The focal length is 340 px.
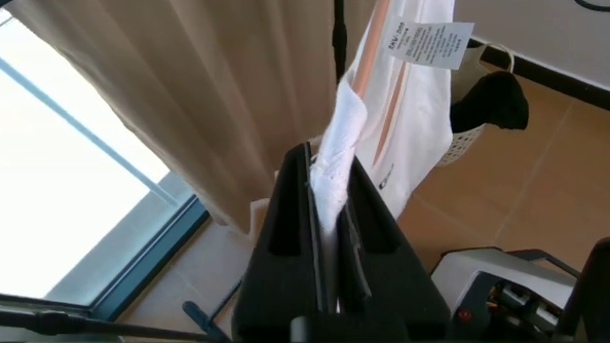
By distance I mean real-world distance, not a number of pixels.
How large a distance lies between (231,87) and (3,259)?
2.534 feet

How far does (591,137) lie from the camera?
1.38 metres

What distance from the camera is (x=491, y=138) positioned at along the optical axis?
1424 mm

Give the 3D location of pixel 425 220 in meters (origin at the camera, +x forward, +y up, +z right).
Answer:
(1.294, -0.184, 0.456)

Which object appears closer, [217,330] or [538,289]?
[538,289]

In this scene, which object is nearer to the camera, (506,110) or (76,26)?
(76,26)

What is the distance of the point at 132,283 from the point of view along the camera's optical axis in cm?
127.6

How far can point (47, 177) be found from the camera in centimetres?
86.5

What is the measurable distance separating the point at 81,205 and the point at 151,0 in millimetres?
736

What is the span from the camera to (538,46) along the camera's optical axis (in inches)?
55.52

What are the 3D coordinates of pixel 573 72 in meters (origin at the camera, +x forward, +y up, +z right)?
(1.402, 0.407, 1.101)

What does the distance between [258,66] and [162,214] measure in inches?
30.78

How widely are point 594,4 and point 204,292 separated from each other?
1.73 meters

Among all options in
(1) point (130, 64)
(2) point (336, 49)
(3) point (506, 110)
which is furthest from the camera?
(3) point (506, 110)

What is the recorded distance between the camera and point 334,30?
665mm

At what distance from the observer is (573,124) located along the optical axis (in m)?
1.42

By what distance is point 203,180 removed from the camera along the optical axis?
91.7 cm

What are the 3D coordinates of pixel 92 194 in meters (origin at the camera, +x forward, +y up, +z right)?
(1.011, -0.071, -0.654)

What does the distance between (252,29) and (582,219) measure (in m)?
1.32

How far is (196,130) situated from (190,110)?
7.4cm

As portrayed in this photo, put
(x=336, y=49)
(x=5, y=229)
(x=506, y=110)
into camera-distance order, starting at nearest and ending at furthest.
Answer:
(x=336, y=49) < (x=5, y=229) < (x=506, y=110)

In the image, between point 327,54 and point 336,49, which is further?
point 327,54

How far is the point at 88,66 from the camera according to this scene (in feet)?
1.68
